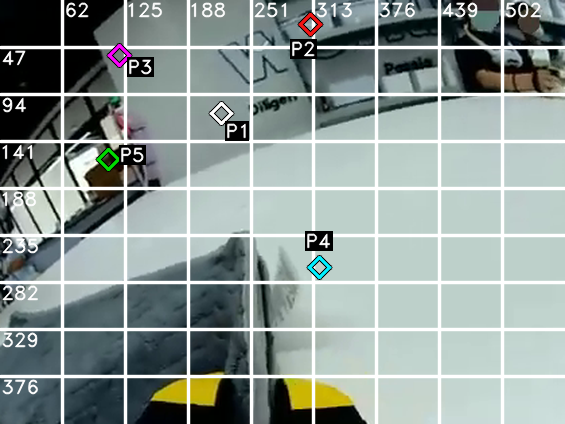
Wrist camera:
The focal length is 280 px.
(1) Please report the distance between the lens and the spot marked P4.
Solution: 0.20 meters
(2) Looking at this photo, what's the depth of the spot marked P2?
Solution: 1.85 meters
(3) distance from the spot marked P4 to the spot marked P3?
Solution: 3.03 meters
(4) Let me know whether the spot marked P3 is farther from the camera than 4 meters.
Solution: no
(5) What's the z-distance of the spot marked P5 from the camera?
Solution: 2.76 meters
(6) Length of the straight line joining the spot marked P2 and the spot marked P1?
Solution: 1.14 meters
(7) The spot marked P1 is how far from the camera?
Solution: 2.48 meters
